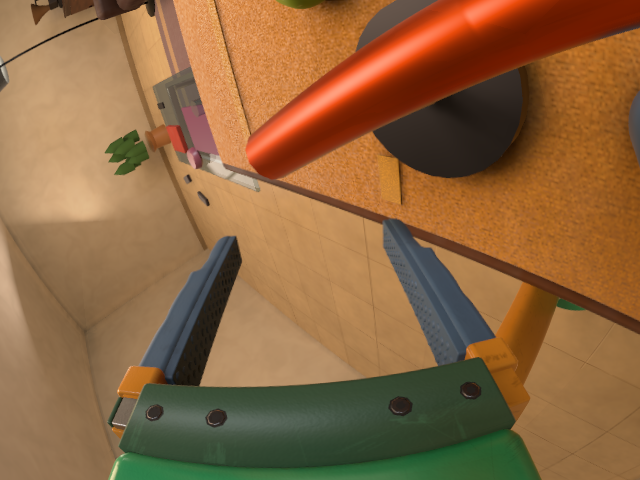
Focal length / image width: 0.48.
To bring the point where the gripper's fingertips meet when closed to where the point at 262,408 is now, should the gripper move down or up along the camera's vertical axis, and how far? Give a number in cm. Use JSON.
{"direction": "down", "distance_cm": 3.3}

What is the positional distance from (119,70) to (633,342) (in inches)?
232.64

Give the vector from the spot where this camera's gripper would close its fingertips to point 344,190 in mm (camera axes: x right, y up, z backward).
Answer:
(40, 71, -258)

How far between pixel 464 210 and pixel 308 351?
341.6 cm

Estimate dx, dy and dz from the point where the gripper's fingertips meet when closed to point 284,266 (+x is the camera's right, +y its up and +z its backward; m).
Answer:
(-0.343, -0.259, -2.798)

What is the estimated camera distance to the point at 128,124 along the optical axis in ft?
12.710

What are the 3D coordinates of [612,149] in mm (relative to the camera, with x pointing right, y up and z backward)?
(220, 68, -146)

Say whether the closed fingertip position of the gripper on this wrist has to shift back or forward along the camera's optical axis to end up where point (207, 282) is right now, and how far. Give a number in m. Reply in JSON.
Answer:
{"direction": "back", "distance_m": 0.047}

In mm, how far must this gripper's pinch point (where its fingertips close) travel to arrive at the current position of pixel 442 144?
158

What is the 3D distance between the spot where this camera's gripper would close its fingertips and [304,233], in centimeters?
210.8

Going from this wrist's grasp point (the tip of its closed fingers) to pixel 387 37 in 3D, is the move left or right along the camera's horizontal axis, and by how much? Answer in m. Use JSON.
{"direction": "right", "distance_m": 0.025}

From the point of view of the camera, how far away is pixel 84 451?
1.944 m

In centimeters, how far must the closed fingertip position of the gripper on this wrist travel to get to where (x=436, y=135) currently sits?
15.9

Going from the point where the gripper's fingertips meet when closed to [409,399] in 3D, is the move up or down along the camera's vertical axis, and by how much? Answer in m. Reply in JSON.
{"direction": "down", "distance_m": 0.031}

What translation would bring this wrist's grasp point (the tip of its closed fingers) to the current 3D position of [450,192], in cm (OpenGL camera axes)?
(14.1, 5.0, -12.6)

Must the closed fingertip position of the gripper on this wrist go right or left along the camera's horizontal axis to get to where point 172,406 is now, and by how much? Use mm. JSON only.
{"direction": "left", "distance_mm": 27}

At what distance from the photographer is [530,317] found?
0.618m

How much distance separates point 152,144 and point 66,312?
11.007ft

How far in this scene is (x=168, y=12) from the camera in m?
1.942

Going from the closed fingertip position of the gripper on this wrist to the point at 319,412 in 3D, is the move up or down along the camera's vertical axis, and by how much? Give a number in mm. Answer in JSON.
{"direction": "down", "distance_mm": 33}
